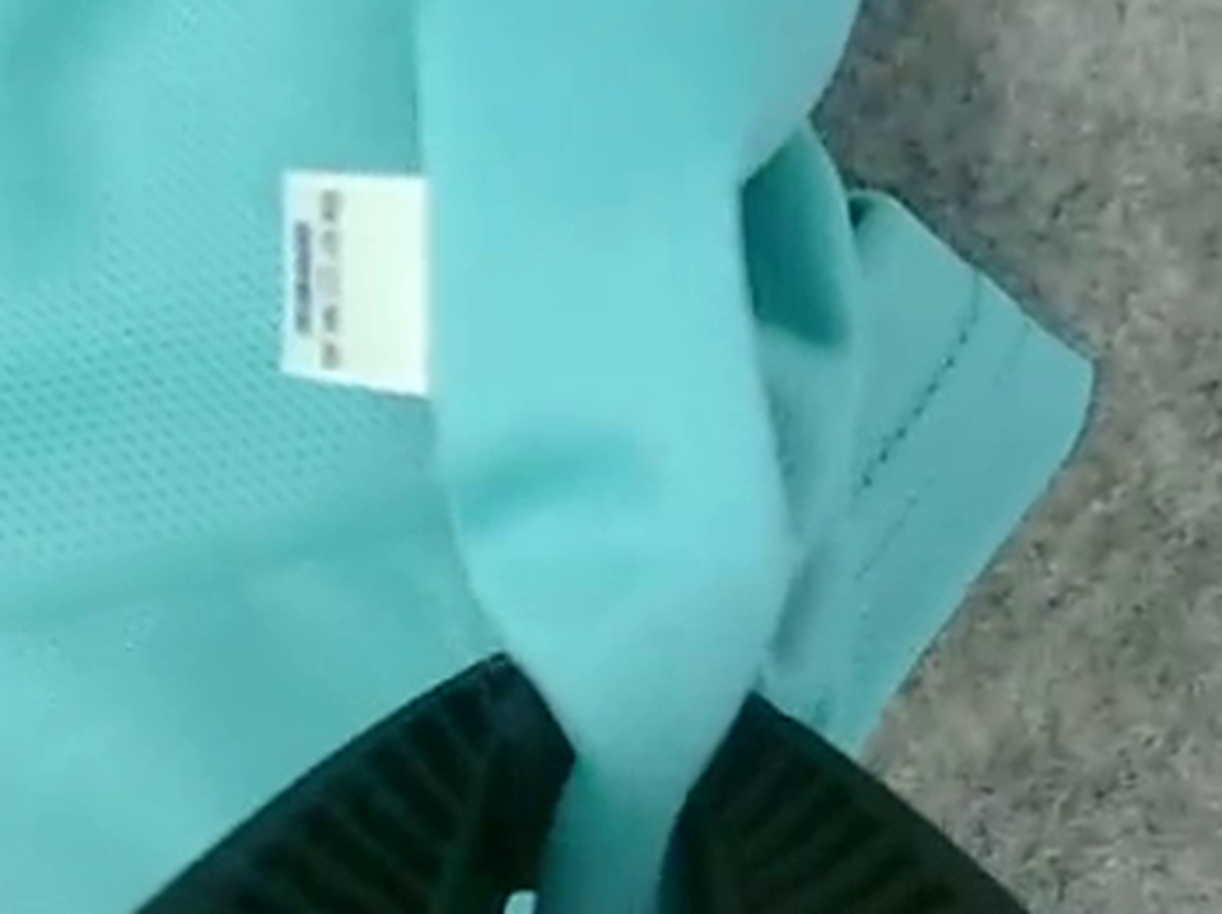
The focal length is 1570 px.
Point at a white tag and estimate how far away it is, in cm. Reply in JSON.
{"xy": [355, 274], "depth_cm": 13.3}
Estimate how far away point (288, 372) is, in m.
0.135
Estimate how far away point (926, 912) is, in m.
0.101
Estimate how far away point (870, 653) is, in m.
0.152
